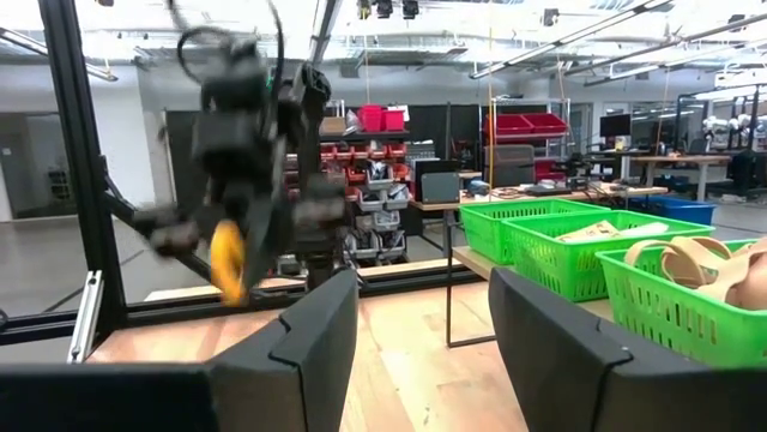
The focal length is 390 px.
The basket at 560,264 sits 26 cm from the gripper's fingertips.
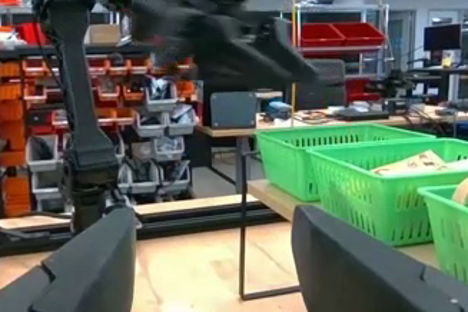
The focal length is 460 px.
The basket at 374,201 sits 26 cm from the gripper's fingertips.
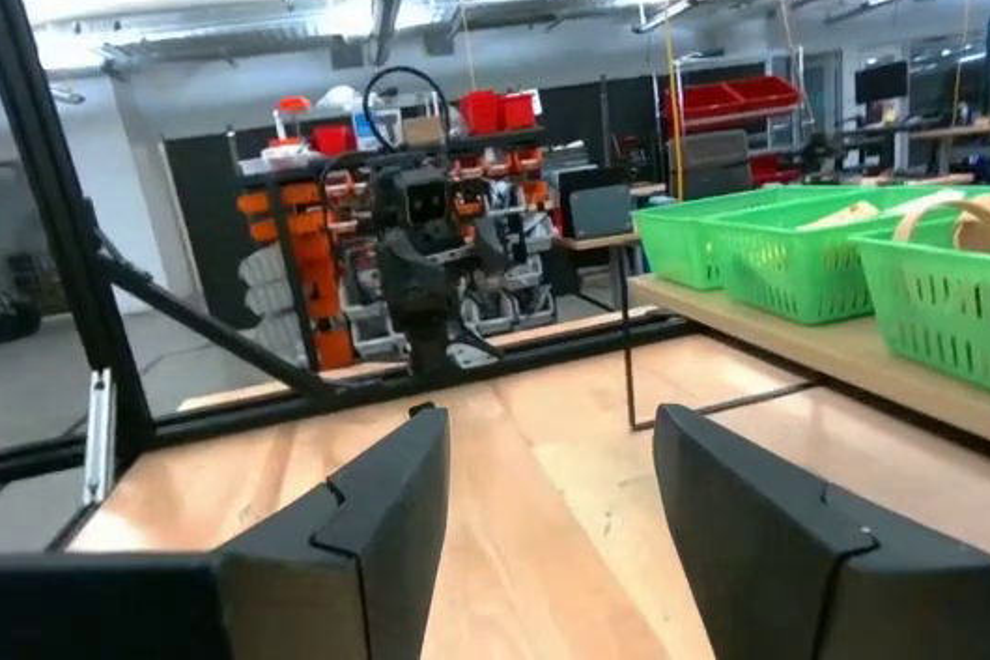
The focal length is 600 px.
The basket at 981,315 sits 21 cm from the gripper's fingertips.
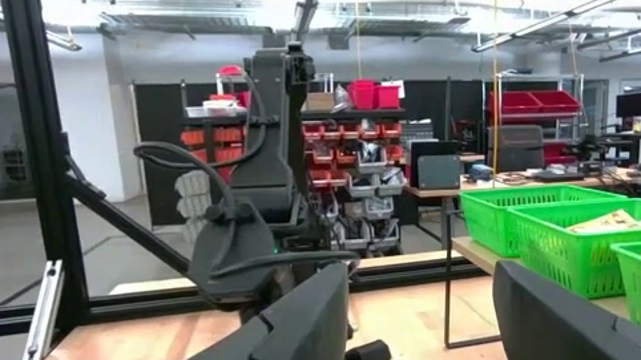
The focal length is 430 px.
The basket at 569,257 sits 26 cm from the gripper's fingertips.
